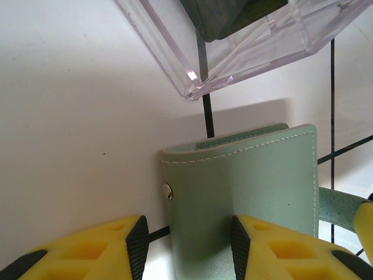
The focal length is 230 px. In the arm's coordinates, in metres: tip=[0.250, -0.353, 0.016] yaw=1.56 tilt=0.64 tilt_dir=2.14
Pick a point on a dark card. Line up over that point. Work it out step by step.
Dark card: pixel (224, 18)
Spot straight below the gripper: (188, 225)
Gap right in the picture: about 0.010 m
Gap up in the picture: about 0.079 m
Picture right, in the arm's axes = (cos(yaw), sin(yaw)) = (cos(1.56), sin(1.56)) = (0.011, 1.000)
Picture up, in the arm's axes = (-sin(yaw), cos(yaw)) = (-1.000, 0.011)
Move = gap right * picture right + gap up * picture up = 0.010 * (0.011, 1.000) + 0.079 * (-1.000, 0.011) = (-0.079, 0.011) m
Goal = tip + move = (0.250, -0.353) + (-0.079, 0.011) = (0.171, -0.342) m
Length of the move = sqrt((-0.079)^2 + 0.011^2) = 0.080 m
Already lined up (within 0.02 m)? 0.080 >= 0.02, so no
